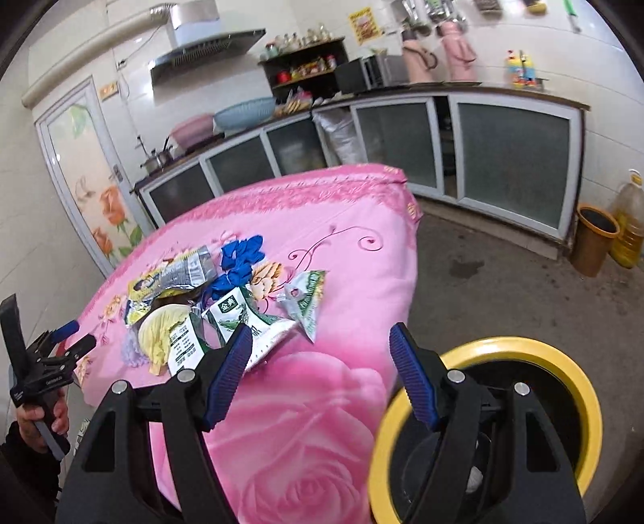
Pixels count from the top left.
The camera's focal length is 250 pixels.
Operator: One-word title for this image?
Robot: Kitchen
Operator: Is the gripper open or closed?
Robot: The gripper is open.
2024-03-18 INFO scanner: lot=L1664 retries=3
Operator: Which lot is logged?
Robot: Lot L1664
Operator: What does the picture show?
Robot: A kitchen with a pink-covered table holding a pile of crumpled wrappers and other litter, next to a black bin with a yellow rim.
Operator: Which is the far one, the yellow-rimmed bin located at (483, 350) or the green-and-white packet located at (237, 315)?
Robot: the green-and-white packet
